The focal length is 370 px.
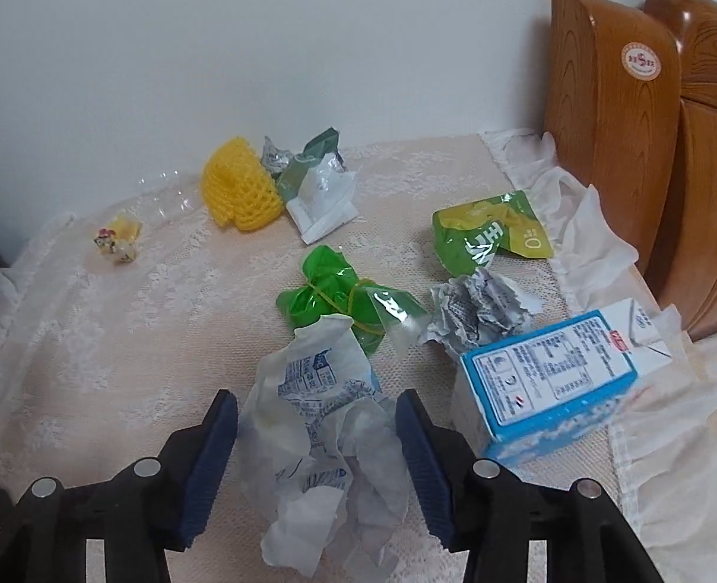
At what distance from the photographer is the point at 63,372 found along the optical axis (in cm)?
23.1

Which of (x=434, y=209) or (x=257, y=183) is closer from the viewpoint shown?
(x=257, y=183)

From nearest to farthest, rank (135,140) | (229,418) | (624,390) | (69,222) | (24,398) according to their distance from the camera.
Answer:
(229,418) → (624,390) → (24,398) → (135,140) → (69,222)

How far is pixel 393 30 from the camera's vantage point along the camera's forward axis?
11.56 inches

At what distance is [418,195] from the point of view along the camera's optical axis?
1.043 ft

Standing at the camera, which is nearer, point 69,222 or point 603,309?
point 603,309

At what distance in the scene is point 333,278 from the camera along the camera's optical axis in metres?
0.209

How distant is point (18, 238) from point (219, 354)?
49.7cm

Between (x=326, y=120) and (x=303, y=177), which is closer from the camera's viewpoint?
(x=303, y=177)

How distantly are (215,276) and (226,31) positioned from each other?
0.244 metres

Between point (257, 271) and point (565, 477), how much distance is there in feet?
0.841

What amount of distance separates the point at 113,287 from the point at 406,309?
0.891 ft

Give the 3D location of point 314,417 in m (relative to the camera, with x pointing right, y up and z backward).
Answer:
(-0.015, -0.044, -0.122)

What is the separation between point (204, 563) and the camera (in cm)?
14.1

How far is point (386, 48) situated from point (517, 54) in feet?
0.478

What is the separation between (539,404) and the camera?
0.122 m

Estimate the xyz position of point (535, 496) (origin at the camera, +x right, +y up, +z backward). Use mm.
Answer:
(44, -48, -71)

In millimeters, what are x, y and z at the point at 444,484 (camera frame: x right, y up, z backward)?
(21, -43, -73)

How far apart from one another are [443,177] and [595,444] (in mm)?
264

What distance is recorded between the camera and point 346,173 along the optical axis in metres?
0.289

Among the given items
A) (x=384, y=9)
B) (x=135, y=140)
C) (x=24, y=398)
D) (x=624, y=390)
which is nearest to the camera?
(x=624, y=390)

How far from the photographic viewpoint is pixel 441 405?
19.4 centimetres

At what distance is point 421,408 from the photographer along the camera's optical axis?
0.343 ft
